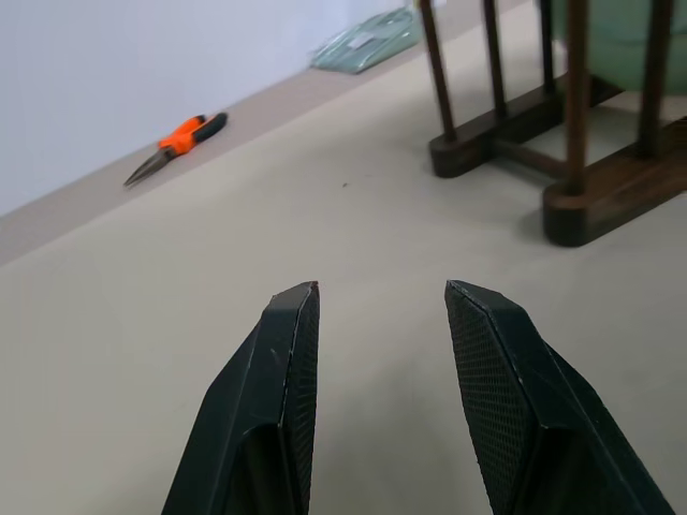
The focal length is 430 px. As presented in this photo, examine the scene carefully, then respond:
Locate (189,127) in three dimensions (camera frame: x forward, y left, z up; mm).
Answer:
(513, 184, 161)

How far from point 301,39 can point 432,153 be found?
1.454 ft

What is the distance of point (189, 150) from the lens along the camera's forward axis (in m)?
0.49

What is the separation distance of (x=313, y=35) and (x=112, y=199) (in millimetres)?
368

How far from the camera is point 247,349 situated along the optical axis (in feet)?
0.24

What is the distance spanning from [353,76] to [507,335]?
1.609 ft

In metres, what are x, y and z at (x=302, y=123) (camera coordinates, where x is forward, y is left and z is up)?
(0.427, 0.040, 0.136)

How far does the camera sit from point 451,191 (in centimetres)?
24.1

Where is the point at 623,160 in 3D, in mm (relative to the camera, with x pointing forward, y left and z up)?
(184, -122, 44)

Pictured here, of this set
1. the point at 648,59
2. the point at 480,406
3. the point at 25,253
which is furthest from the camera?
the point at 25,253

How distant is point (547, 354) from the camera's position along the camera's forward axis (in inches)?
2.76

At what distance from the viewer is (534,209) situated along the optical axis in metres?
0.20

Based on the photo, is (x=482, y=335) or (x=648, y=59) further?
(x=648, y=59)

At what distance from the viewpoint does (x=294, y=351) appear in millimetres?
72

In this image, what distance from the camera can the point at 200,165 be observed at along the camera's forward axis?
1.413ft

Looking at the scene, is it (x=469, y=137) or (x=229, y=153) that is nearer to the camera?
(x=469, y=137)

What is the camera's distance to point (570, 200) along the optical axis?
0.17 meters

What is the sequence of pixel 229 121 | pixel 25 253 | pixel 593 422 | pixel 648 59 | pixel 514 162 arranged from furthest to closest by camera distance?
pixel 229 121 → pixel 25 253 → pixel 514 162 → pixel 648 59 → pixel 593 422

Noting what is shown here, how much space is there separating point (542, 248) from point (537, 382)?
0.431 ft

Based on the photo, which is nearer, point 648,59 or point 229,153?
point 648,59

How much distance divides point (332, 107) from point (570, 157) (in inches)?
12.14

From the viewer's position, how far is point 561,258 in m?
0.17

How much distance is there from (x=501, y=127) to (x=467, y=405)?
0.21 metres
